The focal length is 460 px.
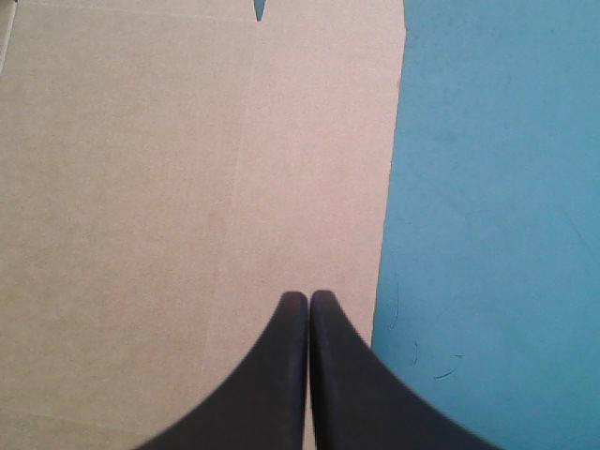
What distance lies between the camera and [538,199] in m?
0.29

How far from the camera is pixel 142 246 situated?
0.31 m

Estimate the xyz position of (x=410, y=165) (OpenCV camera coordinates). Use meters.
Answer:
(0.072, -0.024, 0.300)

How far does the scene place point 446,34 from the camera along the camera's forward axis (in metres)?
0.31

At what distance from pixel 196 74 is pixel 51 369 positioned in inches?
8.45

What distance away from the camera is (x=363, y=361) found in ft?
0.28

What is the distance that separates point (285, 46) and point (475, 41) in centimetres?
12.7

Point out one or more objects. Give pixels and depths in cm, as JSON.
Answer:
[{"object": "box", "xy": [188, 187], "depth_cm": 31.0}]

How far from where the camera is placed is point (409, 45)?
31.4 centimetres

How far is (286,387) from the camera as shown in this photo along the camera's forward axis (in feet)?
0.25

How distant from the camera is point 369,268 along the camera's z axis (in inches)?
11.44

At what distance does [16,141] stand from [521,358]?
1.175 feet

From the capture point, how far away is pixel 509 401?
27.2cm

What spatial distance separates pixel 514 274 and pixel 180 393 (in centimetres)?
21.7

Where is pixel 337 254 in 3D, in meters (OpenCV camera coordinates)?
(0.025, 0.033, 0.294)
